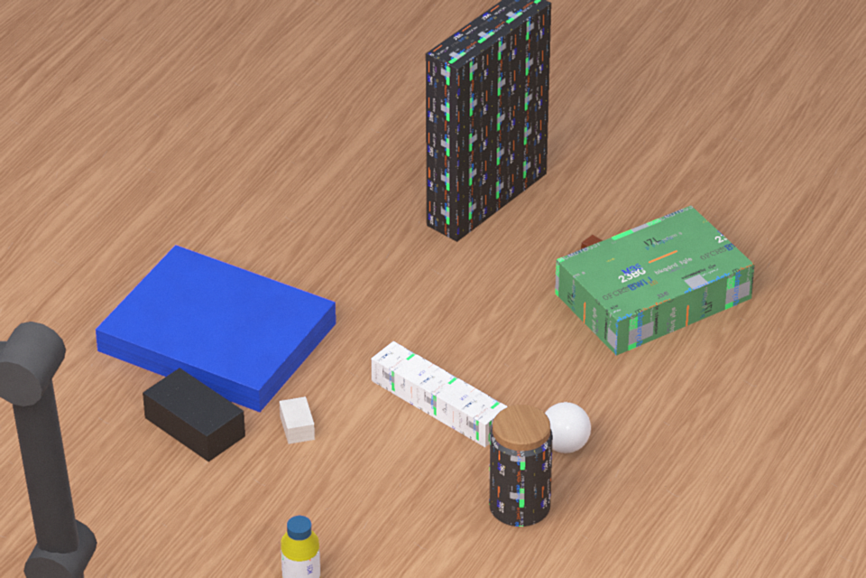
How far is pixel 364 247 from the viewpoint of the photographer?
4.157 m

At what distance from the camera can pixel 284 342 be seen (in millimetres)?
3945

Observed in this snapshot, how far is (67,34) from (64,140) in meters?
0.262

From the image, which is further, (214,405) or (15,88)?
(15,88)

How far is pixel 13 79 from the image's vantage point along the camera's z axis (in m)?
4.457

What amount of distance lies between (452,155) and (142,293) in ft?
1.508

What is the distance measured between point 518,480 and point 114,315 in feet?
2.112

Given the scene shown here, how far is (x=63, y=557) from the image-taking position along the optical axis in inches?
135.86

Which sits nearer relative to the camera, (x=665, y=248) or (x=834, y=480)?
(x=834, y=480)

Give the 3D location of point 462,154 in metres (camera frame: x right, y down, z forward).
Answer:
(0.040, -0.182, 4.074)

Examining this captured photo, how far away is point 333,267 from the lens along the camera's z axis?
4.124 m

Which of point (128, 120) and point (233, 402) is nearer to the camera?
point (233, 402)

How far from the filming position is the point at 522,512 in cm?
371.8

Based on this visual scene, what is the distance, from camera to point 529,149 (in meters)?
4.210

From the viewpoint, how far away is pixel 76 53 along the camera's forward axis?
4.505 m

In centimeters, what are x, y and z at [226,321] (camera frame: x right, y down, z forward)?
(-27.4, 4.3, 397.9)

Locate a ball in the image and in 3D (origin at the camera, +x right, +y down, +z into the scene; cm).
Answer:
(568, 427), at (17.2, 17.6, 380.0)

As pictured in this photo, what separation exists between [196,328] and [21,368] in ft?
2.390
